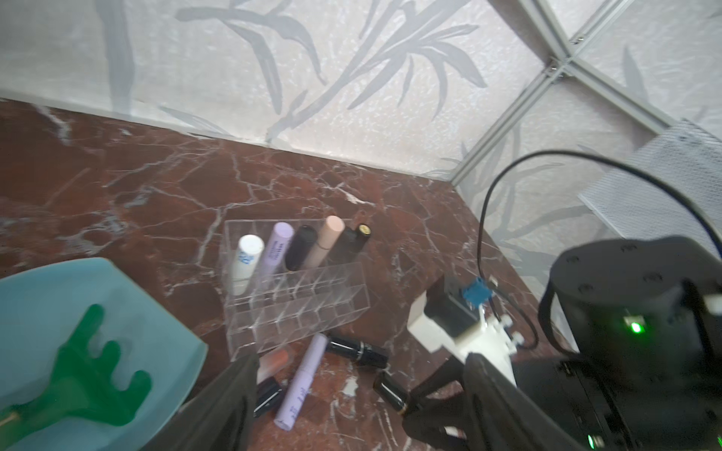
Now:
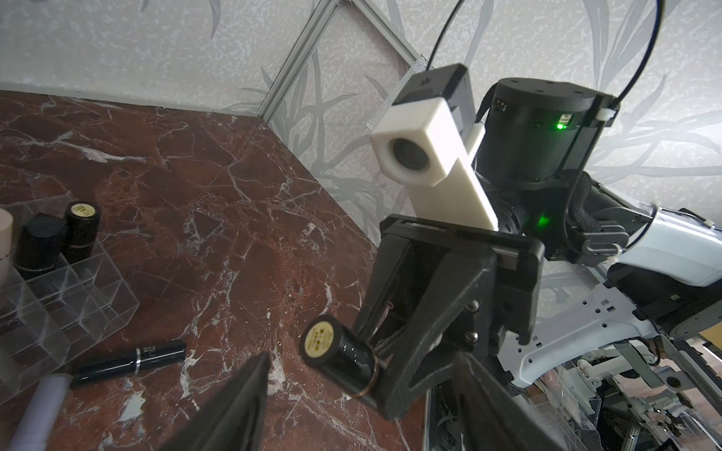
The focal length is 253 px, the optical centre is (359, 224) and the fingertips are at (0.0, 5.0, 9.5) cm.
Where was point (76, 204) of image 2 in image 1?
[361, 225]
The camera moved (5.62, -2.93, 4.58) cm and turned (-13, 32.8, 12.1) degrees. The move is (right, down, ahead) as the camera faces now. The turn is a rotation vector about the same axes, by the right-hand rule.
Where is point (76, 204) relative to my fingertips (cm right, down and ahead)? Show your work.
Match in image 1: (361, 225)
Lens distortion: small
Without the rotation = (361, 225) rotated by (13, -32.8, -12.1) degrees = (190, 177)
Parallax in x = 190 − 76 = 114 px
Pixels from centre = 190 − 359 = -169 px
Depth = (focal length × move right − pixels from centre × move ahead) / parallax = (253 × 5.62 − (-169) × 4.58) / 114 = (1421.86 − (-774.02)) / 114 = 2195.88 / 114 = 19.3 cm
Right of the camera = (x − centre x) × depth / focal length = (76 − 359) × 19.3 / 253 = -21.6 cm
Down from the camera = (y − centre y) × depth / focal length = (204 − 224) × 19.3 / 253 = -1.5 cm
Offset = (right, down, depth) − fingertips = (-21.6, -1.5, 19.3) − (0.0, 5.0, 9.5) = (-21.6, -6.5, 9.8) cm
Would the fingertips close on that exact spot? no
